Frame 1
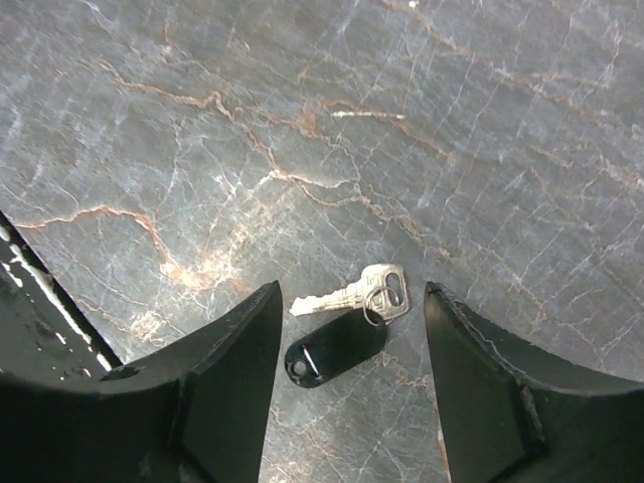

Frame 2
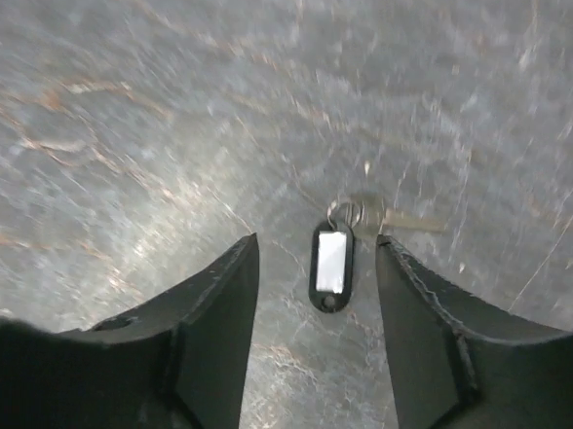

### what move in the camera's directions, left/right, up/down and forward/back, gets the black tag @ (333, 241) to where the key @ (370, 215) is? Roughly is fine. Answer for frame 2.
20 millimeters to the right; 13 millimeters up; 5 millimeters forward

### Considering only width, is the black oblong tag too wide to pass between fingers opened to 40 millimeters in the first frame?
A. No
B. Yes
A. No

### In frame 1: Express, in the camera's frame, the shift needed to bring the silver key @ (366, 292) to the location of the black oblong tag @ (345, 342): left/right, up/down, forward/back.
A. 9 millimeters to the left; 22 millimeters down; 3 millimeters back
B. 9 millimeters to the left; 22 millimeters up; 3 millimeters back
A. 9 millimeters to the left; 22 millimeters down; 3 millimeters back

